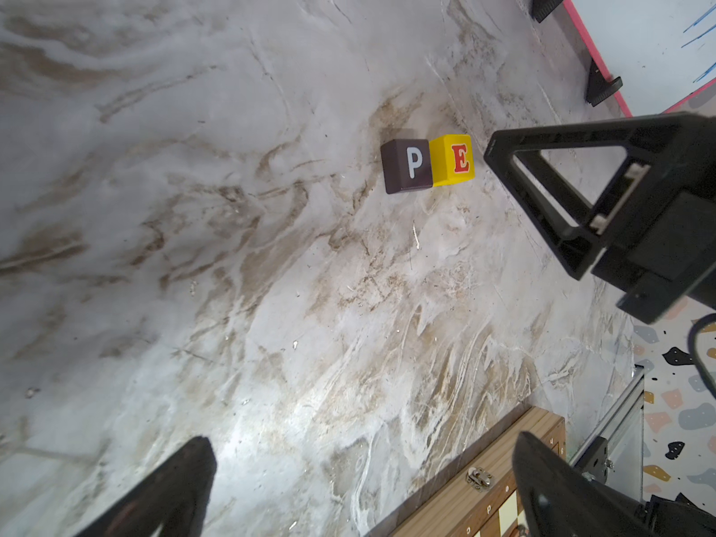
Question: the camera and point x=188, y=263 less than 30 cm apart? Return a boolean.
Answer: True

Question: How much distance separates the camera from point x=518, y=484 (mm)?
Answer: Estimated at 88 mm.

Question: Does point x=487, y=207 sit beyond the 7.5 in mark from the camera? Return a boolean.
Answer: True

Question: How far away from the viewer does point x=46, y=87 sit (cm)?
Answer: About 11.4 cm.

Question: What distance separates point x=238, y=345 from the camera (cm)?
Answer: 15.2 cm from the camera.

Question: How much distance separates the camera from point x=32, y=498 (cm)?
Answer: Estimated at 11.3 cm.

